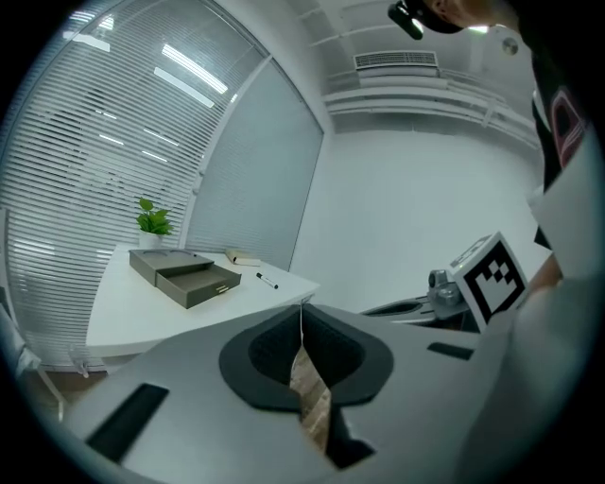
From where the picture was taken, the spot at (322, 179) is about 1.609 meters away.
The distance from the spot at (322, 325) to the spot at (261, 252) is 1.133 meters.
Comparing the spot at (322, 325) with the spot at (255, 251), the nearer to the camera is the spot at (322, 325).
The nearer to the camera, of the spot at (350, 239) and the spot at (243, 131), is the spot at (243, 131).
